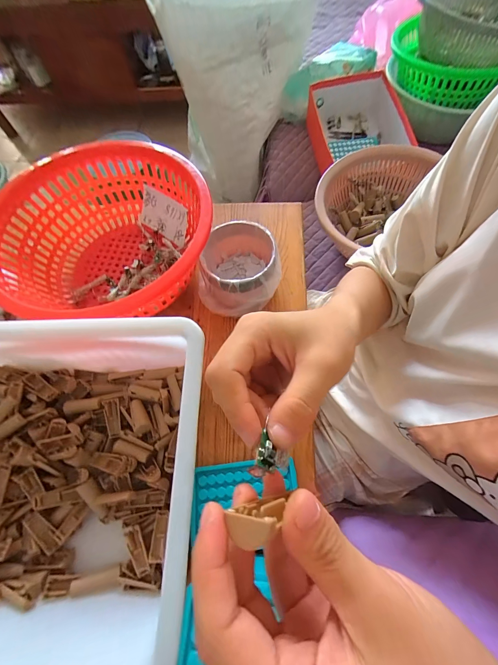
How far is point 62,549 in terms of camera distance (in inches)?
12.80

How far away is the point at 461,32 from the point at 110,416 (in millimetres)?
973

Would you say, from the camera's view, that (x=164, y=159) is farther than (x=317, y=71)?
No

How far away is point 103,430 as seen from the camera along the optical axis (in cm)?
37.6

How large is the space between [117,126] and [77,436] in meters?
2.020

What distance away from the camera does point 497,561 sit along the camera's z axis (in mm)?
239

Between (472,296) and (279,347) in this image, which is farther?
(472,296)

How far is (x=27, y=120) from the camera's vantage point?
5.213 ft

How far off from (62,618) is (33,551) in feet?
0.265

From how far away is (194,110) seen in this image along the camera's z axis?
2.276 ft

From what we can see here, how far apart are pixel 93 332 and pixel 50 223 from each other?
29.4 cm

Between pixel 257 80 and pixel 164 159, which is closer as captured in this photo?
pixel 164 159

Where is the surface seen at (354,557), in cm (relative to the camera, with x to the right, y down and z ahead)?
(3.9, 8.2, 8.9)

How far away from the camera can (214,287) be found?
427mm

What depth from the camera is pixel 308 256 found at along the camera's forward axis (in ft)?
2.091

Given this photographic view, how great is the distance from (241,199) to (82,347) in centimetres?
80.8

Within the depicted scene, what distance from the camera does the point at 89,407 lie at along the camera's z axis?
1.230 feet

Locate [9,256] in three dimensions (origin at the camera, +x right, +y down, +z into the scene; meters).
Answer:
(-0.350, -0.109, 0.438)

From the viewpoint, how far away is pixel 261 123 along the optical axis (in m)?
0.767

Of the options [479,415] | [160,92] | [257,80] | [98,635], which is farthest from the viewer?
[160,92]

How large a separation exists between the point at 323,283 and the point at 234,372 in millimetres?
524

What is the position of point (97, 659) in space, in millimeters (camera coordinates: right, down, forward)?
(-123, 269, 212)

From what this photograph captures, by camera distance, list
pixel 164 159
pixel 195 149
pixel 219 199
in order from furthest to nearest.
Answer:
pixel 219 199 → pixel 195 149 → pixel 164 159
